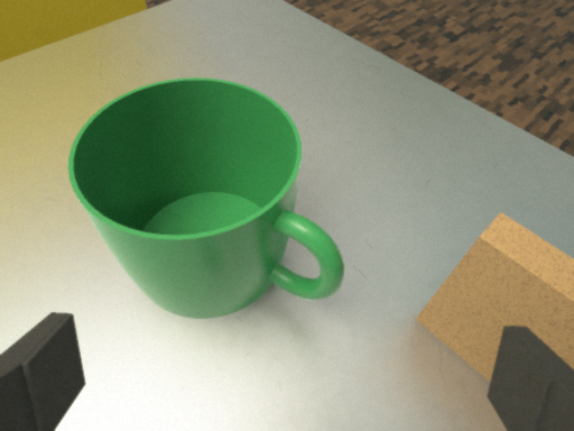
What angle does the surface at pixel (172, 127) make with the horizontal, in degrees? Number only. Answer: 88
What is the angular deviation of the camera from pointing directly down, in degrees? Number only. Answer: 37
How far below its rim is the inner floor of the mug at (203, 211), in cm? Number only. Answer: 7.6
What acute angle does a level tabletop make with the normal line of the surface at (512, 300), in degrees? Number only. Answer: 0
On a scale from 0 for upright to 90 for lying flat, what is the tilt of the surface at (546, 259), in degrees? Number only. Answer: 90
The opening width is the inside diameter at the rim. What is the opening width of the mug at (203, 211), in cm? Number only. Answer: 8.7
